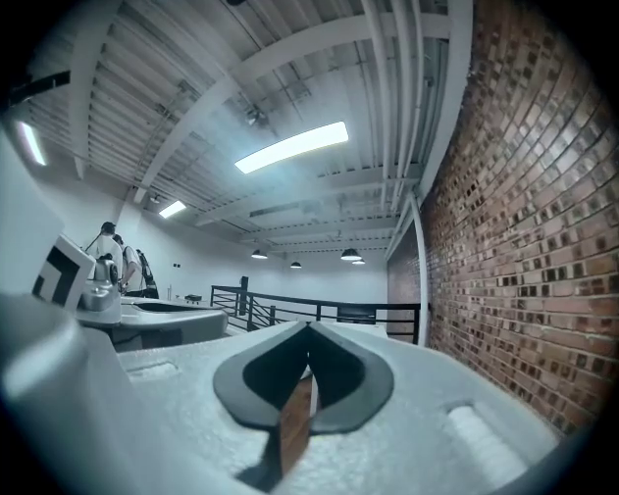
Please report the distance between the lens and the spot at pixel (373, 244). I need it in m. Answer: 5.31 metres.
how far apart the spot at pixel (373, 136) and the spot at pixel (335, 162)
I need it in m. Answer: 0.67 metres.
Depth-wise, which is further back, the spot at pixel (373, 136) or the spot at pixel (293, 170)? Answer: The spot at pixel (293, 170).
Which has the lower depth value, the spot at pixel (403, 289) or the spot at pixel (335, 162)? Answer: The spot at pixel (335, 162).
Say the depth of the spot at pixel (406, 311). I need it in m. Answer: 2.75 metres.
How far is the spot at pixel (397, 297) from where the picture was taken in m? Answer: 3.77 metres.
